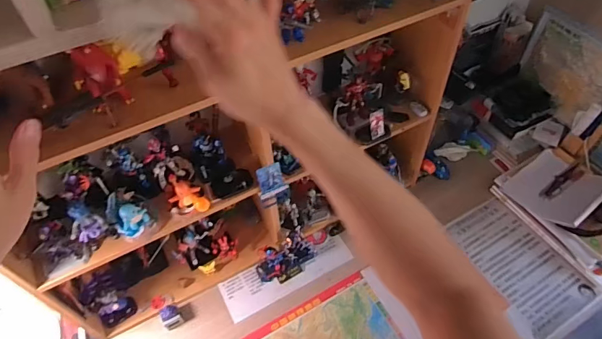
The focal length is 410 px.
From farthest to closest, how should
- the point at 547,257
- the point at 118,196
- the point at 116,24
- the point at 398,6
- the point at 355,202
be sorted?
the point at 547,257 → the point at 118,196 → the point at 398,6 → the point at 355,202 → the point at 116,24

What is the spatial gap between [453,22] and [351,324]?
2.005 ft

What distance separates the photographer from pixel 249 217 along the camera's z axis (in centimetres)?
97.1

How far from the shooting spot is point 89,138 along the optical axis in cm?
49.6

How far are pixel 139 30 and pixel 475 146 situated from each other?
976 mm

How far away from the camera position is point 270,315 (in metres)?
0.868

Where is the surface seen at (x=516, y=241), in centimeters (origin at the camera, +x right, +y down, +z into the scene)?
(49.2, 16.5, 93.8)

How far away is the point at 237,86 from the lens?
1.094 feet

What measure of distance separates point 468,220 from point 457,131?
248mm

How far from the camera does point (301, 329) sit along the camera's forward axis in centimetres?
85.0

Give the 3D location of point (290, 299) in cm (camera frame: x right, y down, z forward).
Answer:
(-2.2, 27.9, 88.5)

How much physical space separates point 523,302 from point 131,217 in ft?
2.588

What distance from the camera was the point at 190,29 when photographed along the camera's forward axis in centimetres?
31.5

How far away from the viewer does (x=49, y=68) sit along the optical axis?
1.847ft

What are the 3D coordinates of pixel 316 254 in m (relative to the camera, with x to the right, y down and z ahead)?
(0.036, 0.193, 0.934)

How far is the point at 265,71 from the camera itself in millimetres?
331

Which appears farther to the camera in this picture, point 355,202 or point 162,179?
point 162,179

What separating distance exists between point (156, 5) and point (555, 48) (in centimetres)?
101.8

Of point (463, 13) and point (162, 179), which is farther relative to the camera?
point (162, 179)

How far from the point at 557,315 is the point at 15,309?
1160 mm

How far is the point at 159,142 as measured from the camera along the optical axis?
683mm

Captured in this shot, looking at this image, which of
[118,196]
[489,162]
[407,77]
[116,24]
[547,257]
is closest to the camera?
[116,24]
